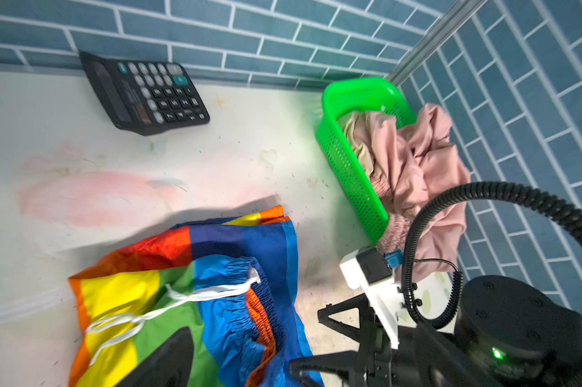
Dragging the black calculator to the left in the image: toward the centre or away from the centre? Away from the centre
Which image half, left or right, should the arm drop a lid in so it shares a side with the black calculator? Left
